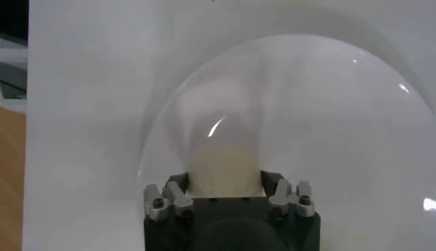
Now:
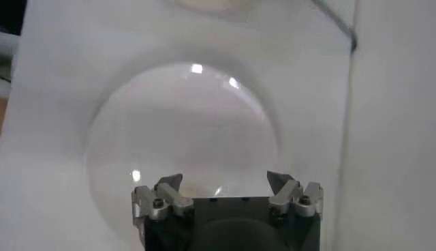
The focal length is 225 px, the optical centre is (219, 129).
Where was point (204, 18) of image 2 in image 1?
out of view
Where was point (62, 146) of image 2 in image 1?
[104, 191]
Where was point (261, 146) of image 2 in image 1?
[407, 157]
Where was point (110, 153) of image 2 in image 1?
hidden
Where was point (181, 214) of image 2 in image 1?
on the gripper
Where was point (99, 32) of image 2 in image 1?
[130, 13]
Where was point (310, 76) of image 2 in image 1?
out of view
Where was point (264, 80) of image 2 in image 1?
[396, 45]
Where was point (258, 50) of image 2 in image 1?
out of view
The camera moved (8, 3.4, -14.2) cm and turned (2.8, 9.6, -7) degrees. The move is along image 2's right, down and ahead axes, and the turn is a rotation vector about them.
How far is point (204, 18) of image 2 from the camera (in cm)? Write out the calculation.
In image 1: out of view, so can't triangulate
Estimated depth ≈ 41.5 cm
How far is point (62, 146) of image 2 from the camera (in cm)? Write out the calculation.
In image 1: (104, 191)
Lens distortion: small
Without the rotation = (104, 191) rotated by (-2.8, -9.6, 7) degrees = (41, 192)
Shift in y = 192 − 146 = 46 px
Pixels from centre = 192 − 129 = 63 px
Depth = (focal length × move down − pixels from centre × move ahead) / shift = (225 × 3.4 − 63 × (-14.2)) / 46 = (765 − (-894.6)) / 46 = 1659.6 / 46 = 36.1 cm
